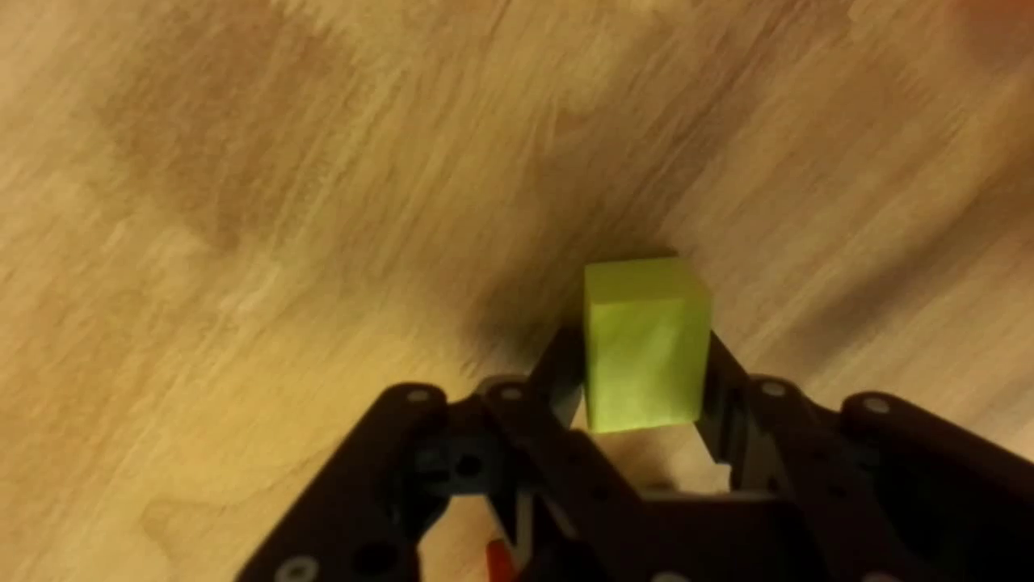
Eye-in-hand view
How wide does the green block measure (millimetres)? 28 mm
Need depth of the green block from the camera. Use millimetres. 134 mm
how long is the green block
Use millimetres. 42 mm
